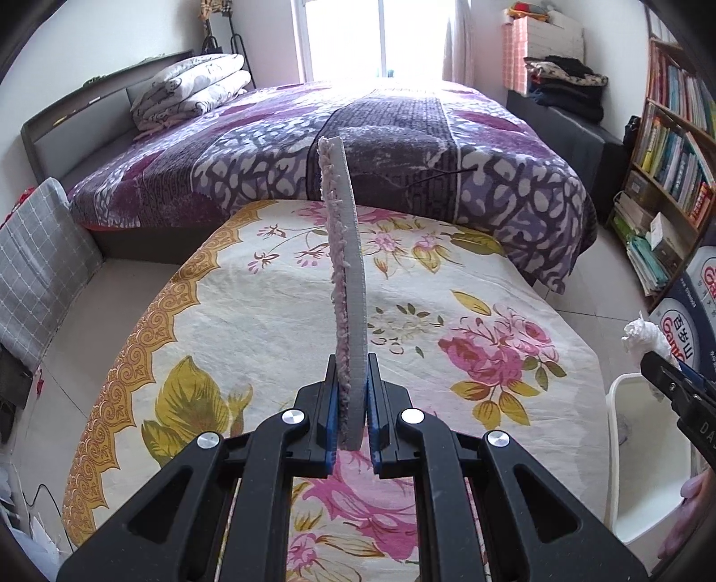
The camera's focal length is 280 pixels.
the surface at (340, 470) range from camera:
20.2 cm
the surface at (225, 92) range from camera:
119.8 cm
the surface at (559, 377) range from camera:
23.0 cm
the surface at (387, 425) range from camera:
7.4 cm
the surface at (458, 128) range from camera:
48.4 cm
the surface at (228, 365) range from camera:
27.0 cm
